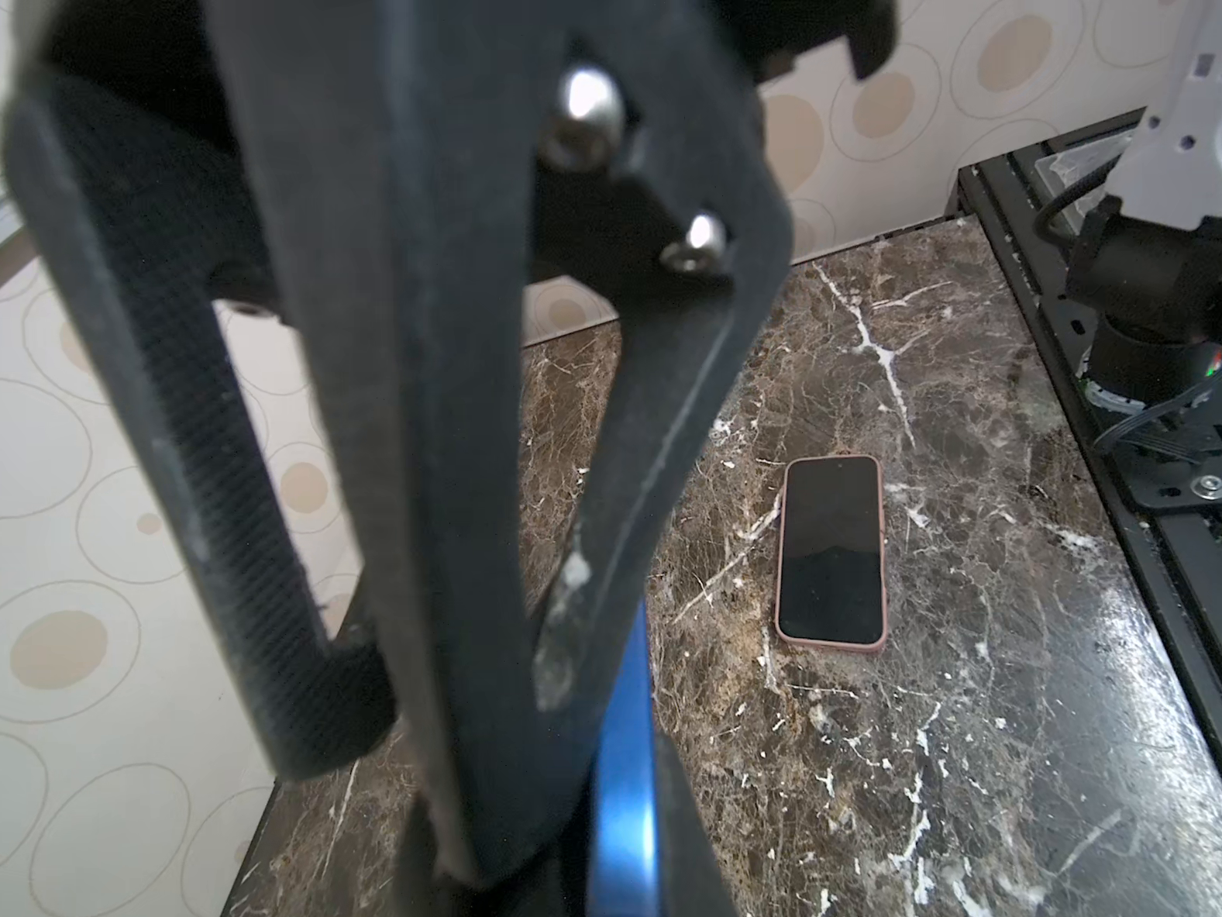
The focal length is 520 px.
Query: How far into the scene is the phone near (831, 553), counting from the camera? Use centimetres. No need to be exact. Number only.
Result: 39
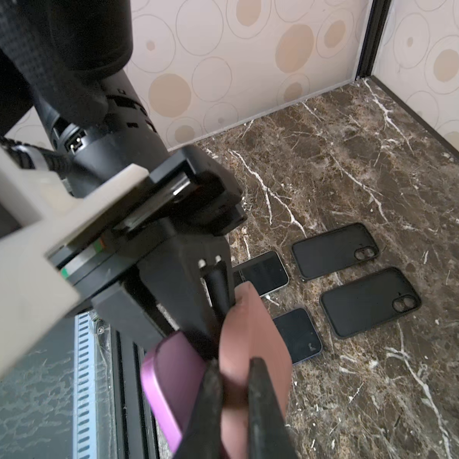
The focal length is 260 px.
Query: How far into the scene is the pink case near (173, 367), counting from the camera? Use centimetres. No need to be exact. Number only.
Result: 10
